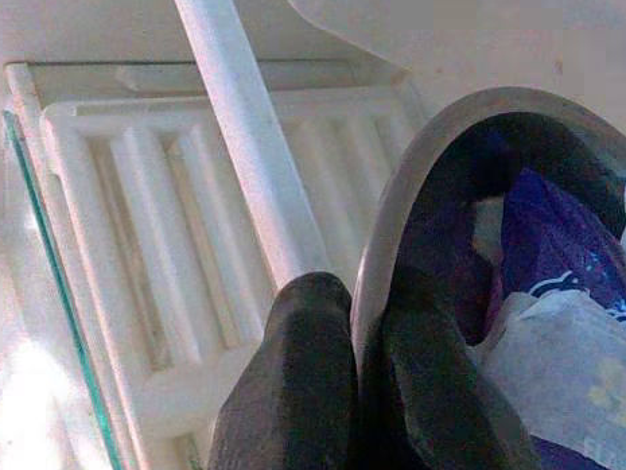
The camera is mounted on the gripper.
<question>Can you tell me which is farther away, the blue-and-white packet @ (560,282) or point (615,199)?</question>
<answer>point (615,199)</answer>
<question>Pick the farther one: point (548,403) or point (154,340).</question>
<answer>Point (154,340) is more distant.</answer>
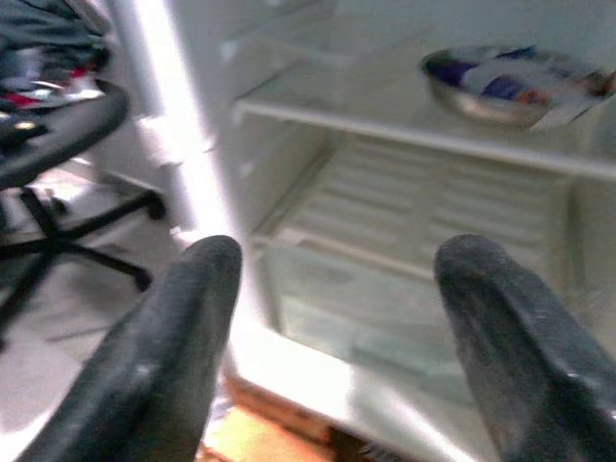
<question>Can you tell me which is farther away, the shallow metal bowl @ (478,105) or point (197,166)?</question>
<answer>point (197,166)</answer>
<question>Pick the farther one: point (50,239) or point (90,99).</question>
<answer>Point (50,239) is more distant.</answer>
